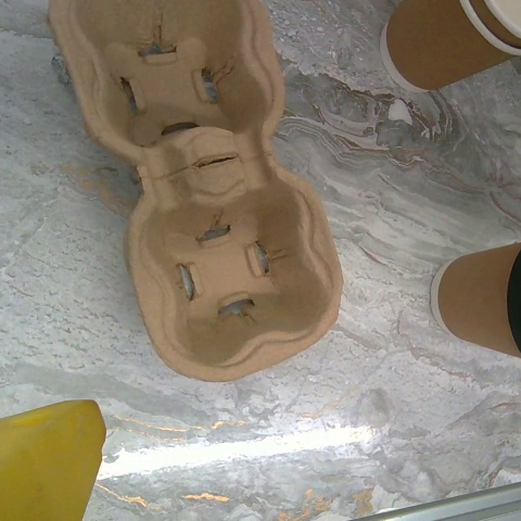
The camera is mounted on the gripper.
Question: How far in the gripper's pointing direction does the coffee cup near x=477, y=309 lie beyond the fingertips? Tell me briefly.
Answer: 6.3 inches or so.

Question: Does the coffee cup near x=477, y=309 lie on the left-hand or right-hand side of the gripper? Tell me briefly.
Answer: The coffee cup near x=477, y=309? right.

